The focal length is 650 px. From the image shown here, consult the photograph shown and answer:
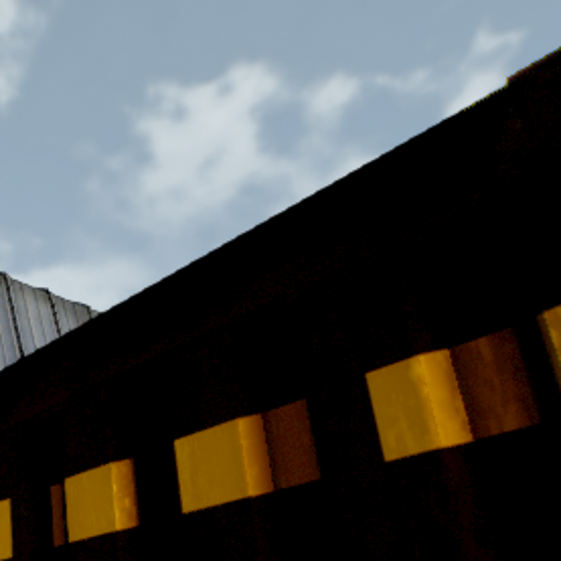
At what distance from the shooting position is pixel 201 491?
4.12 ft

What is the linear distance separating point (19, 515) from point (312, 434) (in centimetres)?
87

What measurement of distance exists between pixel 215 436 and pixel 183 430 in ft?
0.29

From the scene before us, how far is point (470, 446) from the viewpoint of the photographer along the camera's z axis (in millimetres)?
1052

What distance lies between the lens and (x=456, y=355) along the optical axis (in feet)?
3.67

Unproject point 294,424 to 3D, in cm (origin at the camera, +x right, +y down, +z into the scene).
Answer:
(3, 27, 123)

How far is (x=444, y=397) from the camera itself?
109cm

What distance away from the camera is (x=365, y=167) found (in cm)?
131

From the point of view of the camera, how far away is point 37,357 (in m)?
1.69

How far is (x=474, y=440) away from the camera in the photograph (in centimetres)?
106

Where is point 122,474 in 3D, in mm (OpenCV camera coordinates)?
(-354, 439, 1405)

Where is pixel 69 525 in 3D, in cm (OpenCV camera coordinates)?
(-50, 58, 142)

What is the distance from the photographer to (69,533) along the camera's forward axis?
1.42 metres

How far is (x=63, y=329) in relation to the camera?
55.5 ft
